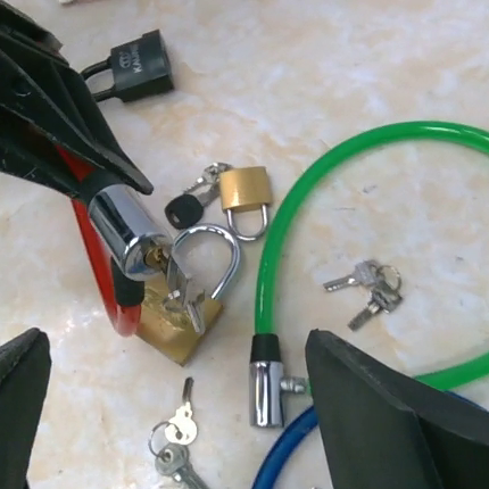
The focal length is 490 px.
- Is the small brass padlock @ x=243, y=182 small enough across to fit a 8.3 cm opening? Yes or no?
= Yes
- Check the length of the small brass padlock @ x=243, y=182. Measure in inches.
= 2.1
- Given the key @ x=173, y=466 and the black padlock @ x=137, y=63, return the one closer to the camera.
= key
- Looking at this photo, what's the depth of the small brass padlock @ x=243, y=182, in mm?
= 369
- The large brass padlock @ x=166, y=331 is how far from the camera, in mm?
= 335
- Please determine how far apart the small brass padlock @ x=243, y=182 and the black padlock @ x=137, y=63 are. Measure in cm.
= 14.9
